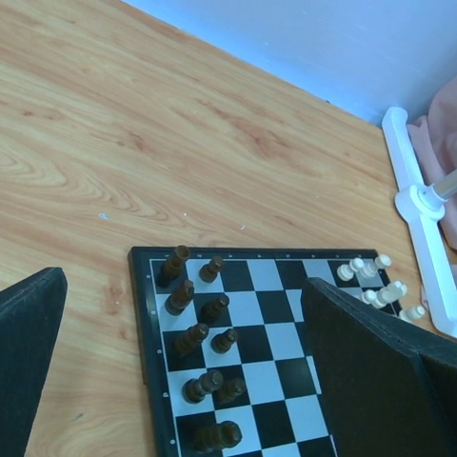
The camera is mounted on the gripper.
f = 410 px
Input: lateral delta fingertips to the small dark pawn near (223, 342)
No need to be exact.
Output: Right: 0.03 m.
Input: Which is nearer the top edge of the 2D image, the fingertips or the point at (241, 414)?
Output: The fingertips.
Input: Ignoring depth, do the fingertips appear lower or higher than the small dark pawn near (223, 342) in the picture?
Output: Higher.
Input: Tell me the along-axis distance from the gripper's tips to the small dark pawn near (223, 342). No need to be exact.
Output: 0.06 m.
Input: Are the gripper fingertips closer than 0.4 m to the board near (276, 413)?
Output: Yes.
